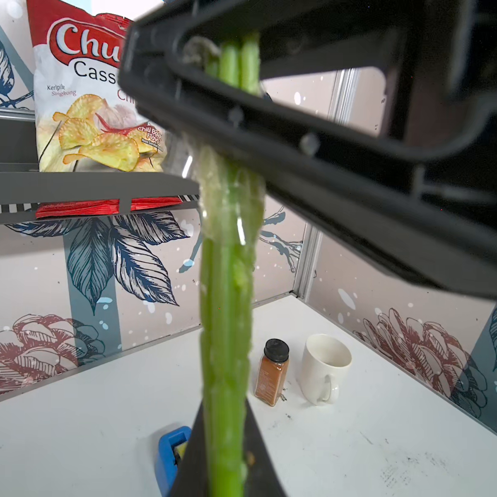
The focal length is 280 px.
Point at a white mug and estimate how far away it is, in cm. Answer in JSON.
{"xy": [319, 368], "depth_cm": 48.3}
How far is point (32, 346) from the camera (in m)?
0.51
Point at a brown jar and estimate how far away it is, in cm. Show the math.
Location: (274, 363)
Endpoints: (265, 402), (280, 340)
Span in the image = sqrt((280 - 265)^2 + (402 - 340)^2) = 64 px
Actual span: about 11.4 cm
Distance from the camera = focal length * actual span / span in the image = 280 * 11.4 / 64 = 49.9 cm
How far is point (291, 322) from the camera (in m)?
0.74
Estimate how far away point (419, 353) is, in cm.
66.4
